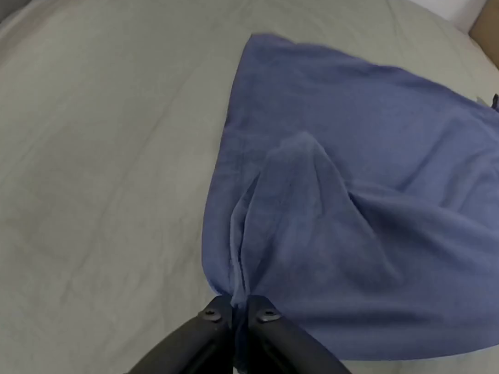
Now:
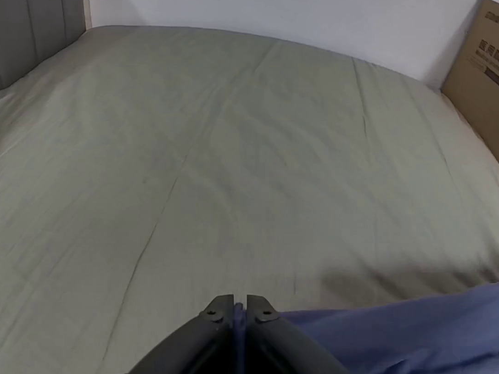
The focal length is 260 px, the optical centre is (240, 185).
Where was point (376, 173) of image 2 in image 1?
[407, 60]
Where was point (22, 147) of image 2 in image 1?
[63, 22]
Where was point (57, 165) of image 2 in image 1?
[101, 27]
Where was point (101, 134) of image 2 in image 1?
[145, 7]
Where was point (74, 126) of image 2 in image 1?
[117, 5]
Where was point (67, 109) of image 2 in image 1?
out of view
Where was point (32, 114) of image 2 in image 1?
[72, 4]
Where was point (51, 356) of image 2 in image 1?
[74, 163]
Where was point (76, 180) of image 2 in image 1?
[121, 33]
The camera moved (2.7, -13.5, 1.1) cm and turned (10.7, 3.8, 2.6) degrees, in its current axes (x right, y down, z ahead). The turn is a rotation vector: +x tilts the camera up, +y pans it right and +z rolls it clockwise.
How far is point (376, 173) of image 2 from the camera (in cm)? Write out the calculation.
In image 1: (407, 60)
Lens distortion: too large to triangulate
Depth by eye ≈ 39.2 cm
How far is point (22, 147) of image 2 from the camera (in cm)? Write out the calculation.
In image 1: (63, 22)
Lens distortion: too large to triangulate
Depth by eye ≈ 32.6 cm
